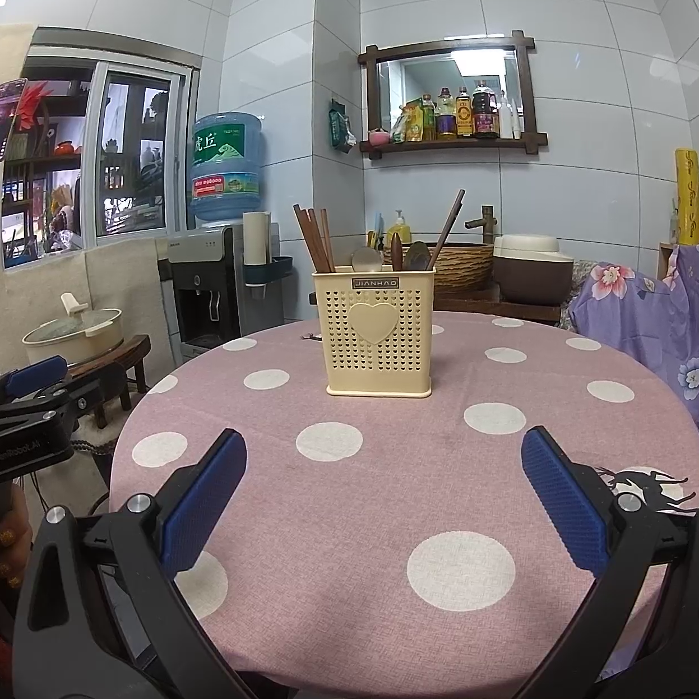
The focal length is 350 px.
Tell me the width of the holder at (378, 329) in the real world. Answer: Something like 12.9 centimetres.
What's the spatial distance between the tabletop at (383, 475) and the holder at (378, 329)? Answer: Approximately 17.2 centimetres.
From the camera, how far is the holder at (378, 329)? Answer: It's about 39.8 centimetres away.
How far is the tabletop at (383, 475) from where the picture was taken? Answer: 28.2 centimetres.
